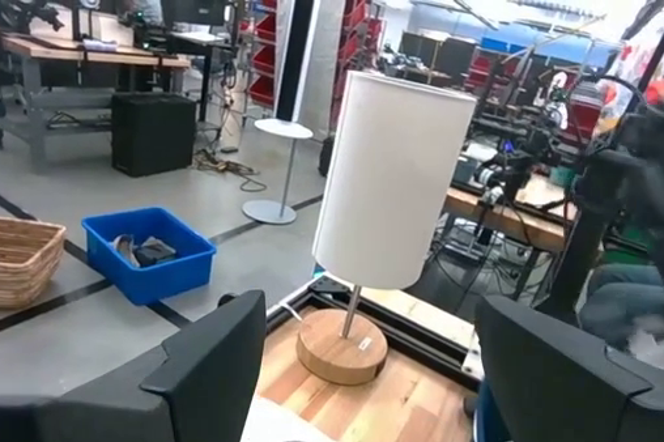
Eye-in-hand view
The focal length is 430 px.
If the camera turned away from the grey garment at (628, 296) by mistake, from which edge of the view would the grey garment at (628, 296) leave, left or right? right
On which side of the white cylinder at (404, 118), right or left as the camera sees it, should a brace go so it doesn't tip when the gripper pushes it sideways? right
